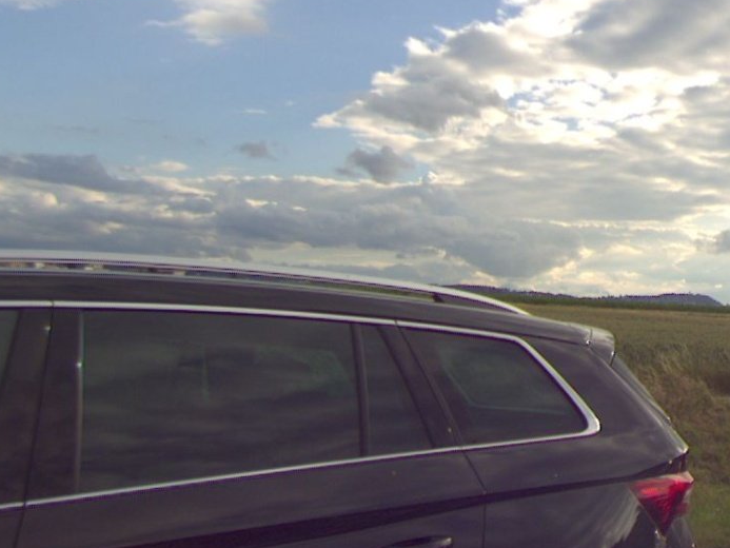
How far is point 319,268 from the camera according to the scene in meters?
2.89

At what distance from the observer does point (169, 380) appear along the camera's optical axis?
2.66 meters

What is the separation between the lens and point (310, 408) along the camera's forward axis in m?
2.94

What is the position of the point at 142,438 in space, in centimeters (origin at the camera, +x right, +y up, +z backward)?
(-49, -36, -250)

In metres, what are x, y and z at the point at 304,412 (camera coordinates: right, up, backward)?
(-0.14, -0.34, -2.70)

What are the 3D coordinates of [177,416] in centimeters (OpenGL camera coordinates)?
(-44, -33, -266)

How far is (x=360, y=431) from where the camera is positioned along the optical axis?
8.87ft

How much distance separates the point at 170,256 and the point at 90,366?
0.42m

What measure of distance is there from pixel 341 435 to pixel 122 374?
530 millimetres

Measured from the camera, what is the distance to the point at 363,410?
2735 millimetres

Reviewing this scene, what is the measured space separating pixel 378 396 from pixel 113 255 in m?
0.74

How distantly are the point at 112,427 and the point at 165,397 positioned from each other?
0.22m

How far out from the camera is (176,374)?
99.1 inches

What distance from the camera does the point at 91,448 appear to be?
2.44 meters

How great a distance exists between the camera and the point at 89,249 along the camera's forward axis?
2684mm

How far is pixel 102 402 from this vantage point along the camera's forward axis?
2436 millimetres

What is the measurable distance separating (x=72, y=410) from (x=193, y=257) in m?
0.52

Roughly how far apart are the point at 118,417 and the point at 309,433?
441mm
